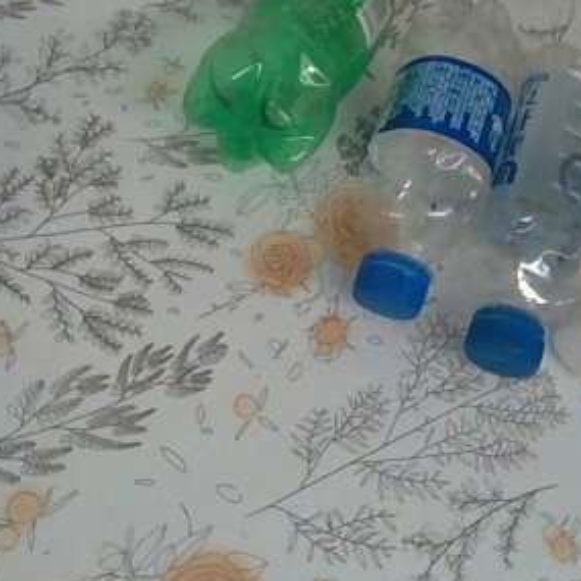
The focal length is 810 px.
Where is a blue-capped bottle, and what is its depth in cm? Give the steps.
Position in the image: (439, 139)
Endpoints: (373, 140), (493, 174)
Apparent span = sqrt((493 - 373)^2 + (174 - 140)^2) = 125 px
Actual span: about 5.4 cm
Distance = focal length * actual span / apparent span = 810 * 5.4 / 125 = 35.0 cm
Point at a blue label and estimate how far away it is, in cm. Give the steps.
Position in the image: (443, 96)
Endpoints: (394, 87), (505, 124)
Apparent span = sqrt((505 - 394)^2 + (124 - 87)^2) = 117 px
Actual span: about 5.2 cm
Distance = focal length * actual span / apparent span = 810 * 5.2 / 117 = 36.0 cm
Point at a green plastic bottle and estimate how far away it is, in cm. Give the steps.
Position in the image: (270, 82)
Endpoints: (246, 12), (358, 79)
Apparent span = sqrt((358 - 246)^2 + (79 - 12)^2) = 131 px
Actual span: about 5.6 cm
Distance = focal length * actual span / apparent span = 810 * 5.6 / 131 = 34.6 cm
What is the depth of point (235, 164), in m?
0.341
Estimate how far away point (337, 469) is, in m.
0.327
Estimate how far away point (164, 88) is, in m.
0.375
